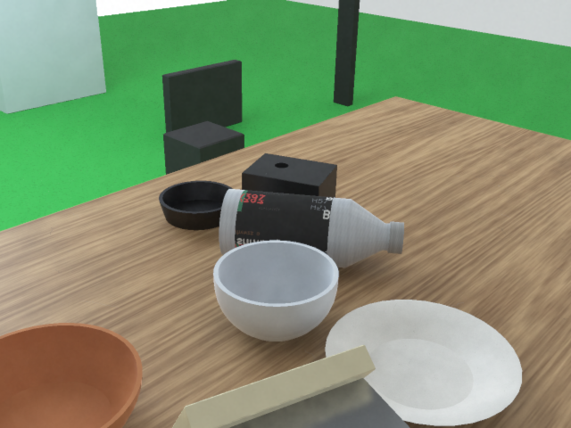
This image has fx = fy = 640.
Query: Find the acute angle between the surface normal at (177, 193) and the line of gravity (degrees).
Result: 76
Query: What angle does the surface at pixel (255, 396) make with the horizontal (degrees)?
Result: 35
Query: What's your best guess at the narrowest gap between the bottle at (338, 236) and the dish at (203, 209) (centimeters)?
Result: 2.4
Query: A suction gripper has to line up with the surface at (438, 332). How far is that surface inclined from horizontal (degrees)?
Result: 30
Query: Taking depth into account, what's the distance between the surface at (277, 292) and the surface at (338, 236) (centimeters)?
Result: 7.5
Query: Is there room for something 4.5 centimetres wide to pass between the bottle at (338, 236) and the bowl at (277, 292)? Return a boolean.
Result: false
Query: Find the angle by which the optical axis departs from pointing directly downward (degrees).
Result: 63
